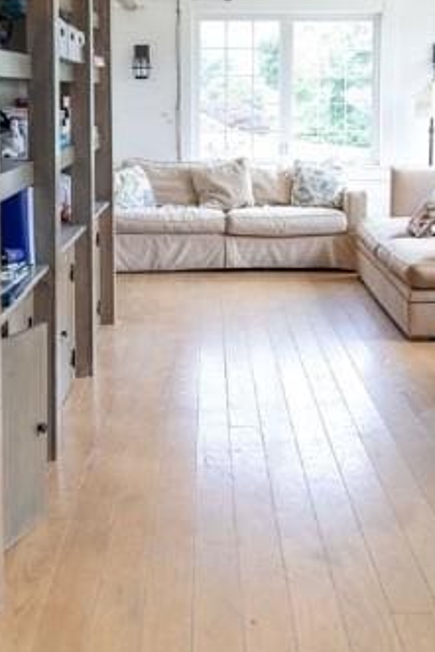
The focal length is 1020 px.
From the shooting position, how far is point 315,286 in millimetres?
7514

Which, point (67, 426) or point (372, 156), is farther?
point (372, 156)

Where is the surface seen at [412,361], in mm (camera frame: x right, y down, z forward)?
(1026, 179, 5457)

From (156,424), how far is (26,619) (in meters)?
1.67

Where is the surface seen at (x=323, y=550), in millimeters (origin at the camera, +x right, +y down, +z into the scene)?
(320, 670, 3186)

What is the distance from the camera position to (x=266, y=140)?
892 centimetres

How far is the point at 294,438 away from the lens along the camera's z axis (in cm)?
422

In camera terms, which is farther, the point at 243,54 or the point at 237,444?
the point at 243,54

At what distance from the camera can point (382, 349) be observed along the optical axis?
18.7 ft

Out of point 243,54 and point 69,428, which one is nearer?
point 69,428

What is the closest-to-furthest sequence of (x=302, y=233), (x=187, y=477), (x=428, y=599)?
(x=428, y=599)
(x=187, y=477)
(x=302, y=233)

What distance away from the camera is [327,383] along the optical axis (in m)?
5.03

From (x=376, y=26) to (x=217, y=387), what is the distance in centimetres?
495

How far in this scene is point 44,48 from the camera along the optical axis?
3.52 m

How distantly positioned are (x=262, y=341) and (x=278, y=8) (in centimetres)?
402

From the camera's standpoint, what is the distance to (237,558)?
3.13 metres

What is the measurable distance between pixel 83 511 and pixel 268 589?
2.66ft

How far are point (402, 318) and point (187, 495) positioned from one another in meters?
2.77

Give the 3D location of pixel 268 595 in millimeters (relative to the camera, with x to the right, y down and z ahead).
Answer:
(139, 730, 2895)

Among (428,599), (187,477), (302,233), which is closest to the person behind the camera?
(428,599)

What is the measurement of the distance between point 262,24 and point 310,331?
148 inches

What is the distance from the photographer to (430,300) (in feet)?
19.1

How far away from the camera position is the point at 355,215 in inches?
315
